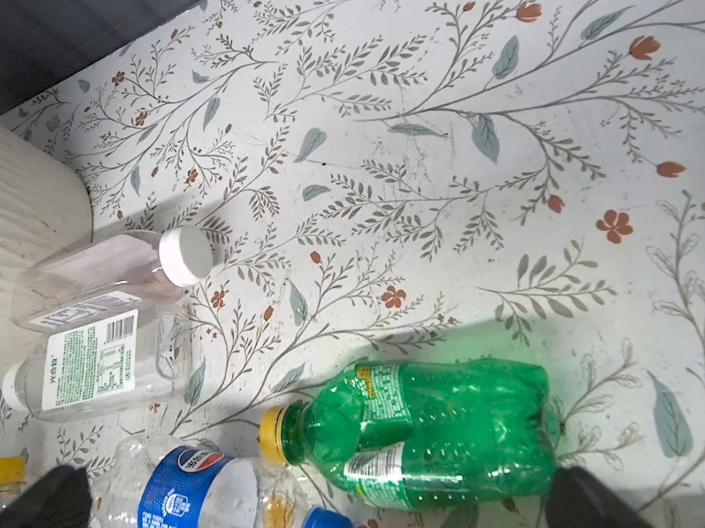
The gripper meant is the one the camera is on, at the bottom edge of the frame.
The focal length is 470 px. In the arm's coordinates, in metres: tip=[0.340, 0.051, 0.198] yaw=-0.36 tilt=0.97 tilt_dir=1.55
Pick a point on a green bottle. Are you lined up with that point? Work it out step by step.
Green bottle: pixel (421, 436)
Spot straight below the gripper: (462, 476)
Error right in the image: about -0.018 m
Error up in the image: about 0.016 m
Image right, in the arm's axes = (cos(yaw), sin(yaw)) = (cos(-0.36), sin(-0.36)) = (0.936, -0.352)
Image up, in the arm's axes = (-sin(yaw), cos(yaw)) = (0.352, 0.936)
Move = error right * image right + error up * image up = -0.018 * (0.936, -0.352) + 0.016 * (0.352, 0.936) = (-0.011, 0.021) m
Target = tip + move = (0.340, 0.051) + (-0.011, 0.021) = (0.329, 0.072) m
Length of the move = sqrt((-0.011)^2 + 0.021^2) = 0.024 m
Lined up (within 0.02 m)? 0.024 >= 0.02, so no
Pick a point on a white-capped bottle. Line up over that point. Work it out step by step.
White-capped bottle: pixel (135, 266)
Spot straight below the gripper: (462, 476)
Error right in the image: about -0.214 m
Error up in the image: about 0.122 m
Image right, in the arm's axes = (cos(yaw), sin(yaw)) = (cos(-0.36), sin(-0.36)) = (0.936, -0.352)
Image up, in the arm's axes = (-sin(yaw), cos(yaw)) = (0.352, 0.936)
Move = error right * image right + error up * image up = -0.214 * (0.936, -0.352) + 0.122 * (0.352, 0.936) = (-0.157, 0.190) m
Target = tip + move = (0.340, 0.051) + (-0.157, 0.190) = (0.183, 0.241) m
Length of the move = sqrt((-0.157)^2 + 0.190^2) = 0.246 m
Lined up before the move (within 0.02 m)? 0.246 >= 0.02, so no
